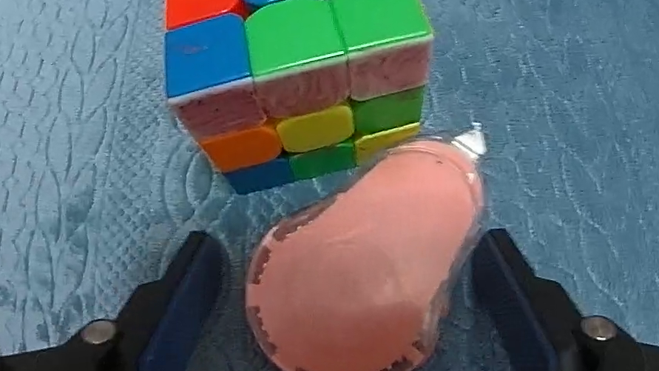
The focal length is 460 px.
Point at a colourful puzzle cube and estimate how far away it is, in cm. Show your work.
Location: (299, 38)
Endpoints: (165, 73), (424, 10)
Apparent size = sqrt((424 - 165)^2 + (73 - 10)^2) = 267 px
Real size ≈ 5.4 cm
Depth = focal length * real size / apparent size = 460 * 5.4 / 267 = 9.3 cm
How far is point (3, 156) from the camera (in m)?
0.136
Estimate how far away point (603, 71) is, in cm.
14.8
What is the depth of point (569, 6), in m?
0.164
